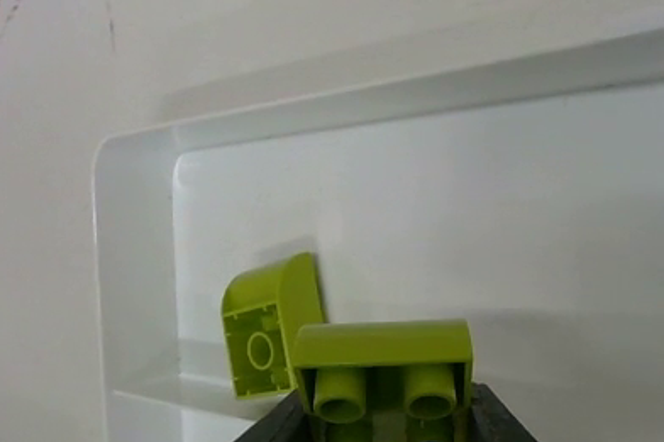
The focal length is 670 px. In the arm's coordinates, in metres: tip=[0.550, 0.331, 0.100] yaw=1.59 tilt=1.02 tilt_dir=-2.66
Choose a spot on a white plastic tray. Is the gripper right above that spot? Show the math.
White plastic tray: at (656, 219)
Where the gripper would land: (515, 376)
Error right in the picture ≈ 0.042 m
Error up in the picture ≈ 0.042 m
Picture right, in the arm's axes = (cos(yaw), sin(yaw)) = (cos(1.59), sin(1.59)) = (-0.019, 1.000)
Picture up, in the arm's axes = (-sin(yaw), cos(yaw)) = (-1.000, -0.019)
Move = error right * picture right + error up * picture up = 0.042 * (-0.019, 1.000) + 0.042 * (-1.000, -0.019) = (-0.043, 0.041) m
Goal = tip + move = (0.550, 0.331) + (-0.043, 0.041) = (0.507, 0.372) m
Distance to move = sqrt((-0.043)^2 + 0.041^2) = 0.059 m
Lined up (within 0.02 m)? 0.059 >= 0.02, so no
